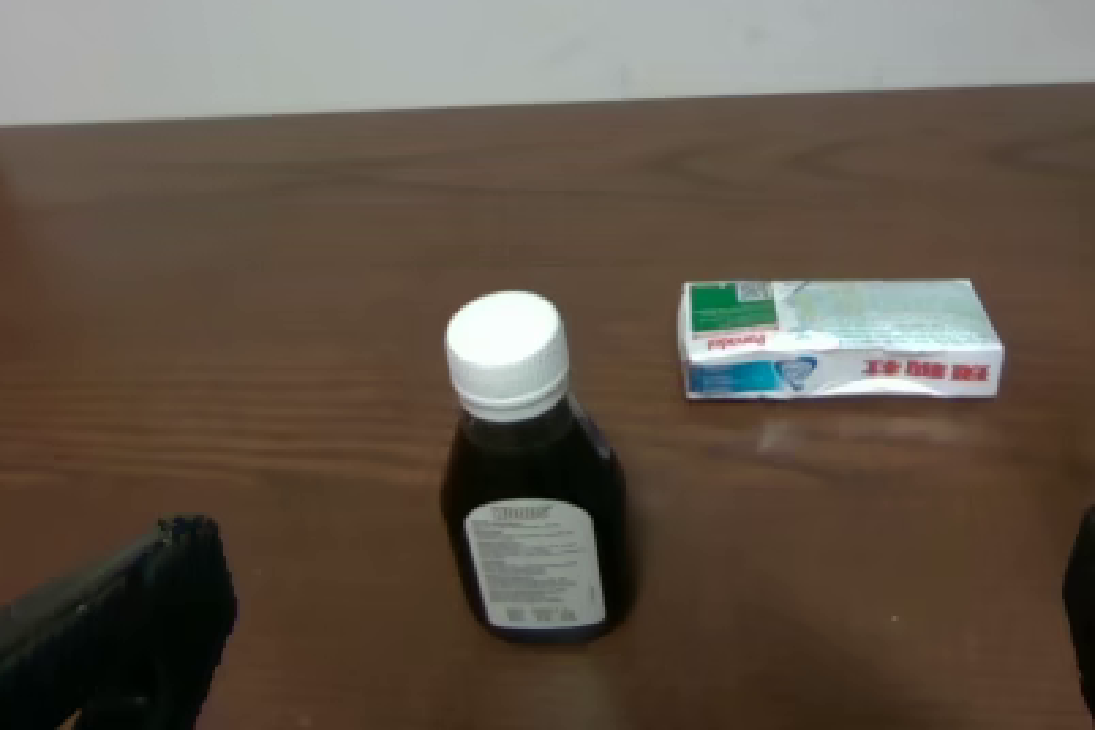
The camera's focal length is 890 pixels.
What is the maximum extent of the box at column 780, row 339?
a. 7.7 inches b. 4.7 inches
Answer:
b
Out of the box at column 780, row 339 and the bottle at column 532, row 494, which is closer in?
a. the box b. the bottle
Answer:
b
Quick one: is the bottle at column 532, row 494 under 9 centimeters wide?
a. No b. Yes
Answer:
b
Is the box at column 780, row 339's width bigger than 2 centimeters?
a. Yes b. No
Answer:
a
